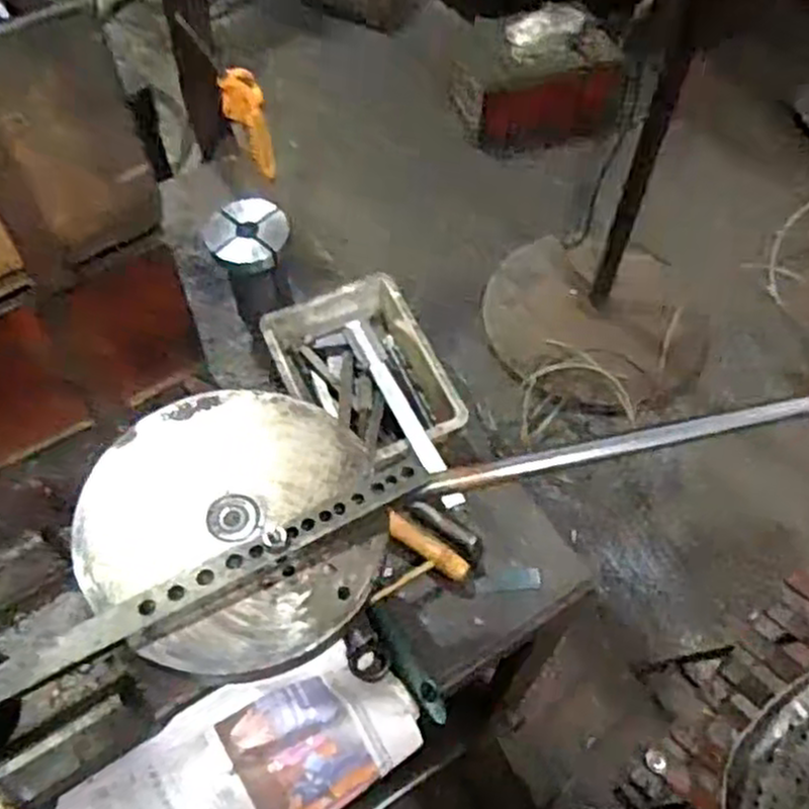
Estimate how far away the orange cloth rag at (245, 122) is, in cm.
84.0
